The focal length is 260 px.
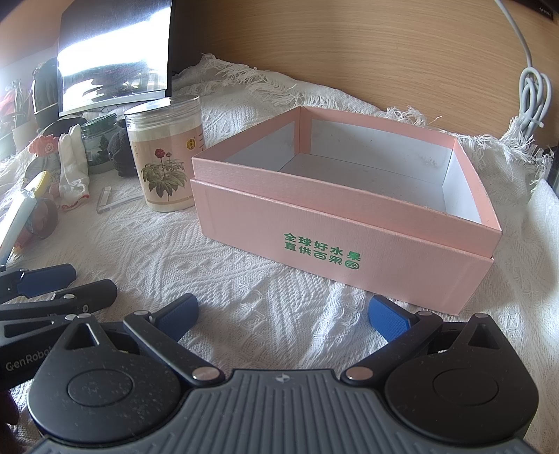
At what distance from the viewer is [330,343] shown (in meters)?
0.129

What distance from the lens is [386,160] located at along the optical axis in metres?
0.280

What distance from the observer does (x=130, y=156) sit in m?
0.266

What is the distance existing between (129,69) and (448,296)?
0.557 metres

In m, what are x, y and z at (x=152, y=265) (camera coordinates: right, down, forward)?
(-0.097, 0.020, 0.173)

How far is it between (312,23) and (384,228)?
1.169 ft

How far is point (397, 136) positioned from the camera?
259 millimetres

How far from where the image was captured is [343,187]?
12.5cm

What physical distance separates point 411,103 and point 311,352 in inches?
13.24

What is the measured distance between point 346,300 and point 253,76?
13.87 inches

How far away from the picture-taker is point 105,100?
16.68 inches

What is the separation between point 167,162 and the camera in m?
0.201

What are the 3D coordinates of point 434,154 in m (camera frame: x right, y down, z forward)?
(0.172, -0.095, 0.250)

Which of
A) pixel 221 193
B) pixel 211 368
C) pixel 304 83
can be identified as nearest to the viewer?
pixel 211 368

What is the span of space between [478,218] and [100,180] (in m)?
0.425

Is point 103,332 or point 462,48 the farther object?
point 462,48

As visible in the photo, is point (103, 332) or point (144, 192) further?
point (144, 192)

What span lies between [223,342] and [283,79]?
1.195 ft

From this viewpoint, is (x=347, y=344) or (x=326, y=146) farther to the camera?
(x=326, y=146)

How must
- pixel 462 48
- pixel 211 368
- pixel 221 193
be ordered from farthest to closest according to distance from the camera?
pixel 462 48 > pixel 221 193 > pixel 211 368

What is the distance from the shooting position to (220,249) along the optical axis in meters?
0.191

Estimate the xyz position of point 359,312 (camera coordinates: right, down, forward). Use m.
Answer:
(0.044, 0.044, 0.145)

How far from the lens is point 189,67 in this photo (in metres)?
0.377
